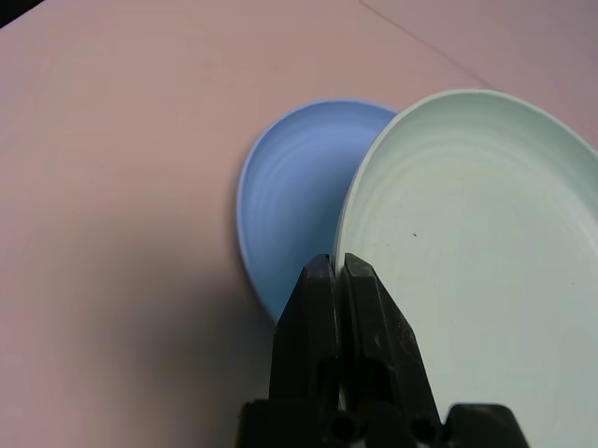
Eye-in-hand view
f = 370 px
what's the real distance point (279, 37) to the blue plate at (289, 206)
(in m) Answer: Looks like 0.160 metres.
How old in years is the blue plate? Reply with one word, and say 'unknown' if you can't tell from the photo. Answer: Unknown
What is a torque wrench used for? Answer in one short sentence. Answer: It is used to tighten a nut or bolt to a specific torque.
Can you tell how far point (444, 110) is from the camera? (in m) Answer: Point (444, 110) sits about 0.155 metres away.
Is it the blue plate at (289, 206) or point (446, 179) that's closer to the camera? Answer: Point (446, 179), by the look of it.
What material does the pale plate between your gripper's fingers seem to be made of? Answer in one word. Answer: Plastic
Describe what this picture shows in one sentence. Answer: A black gripper holds a pale, whitish-green plate by its rim above a blue plate that rests on a pinkish surface.
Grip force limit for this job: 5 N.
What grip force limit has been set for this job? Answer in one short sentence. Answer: The grip force limit is 5 N.
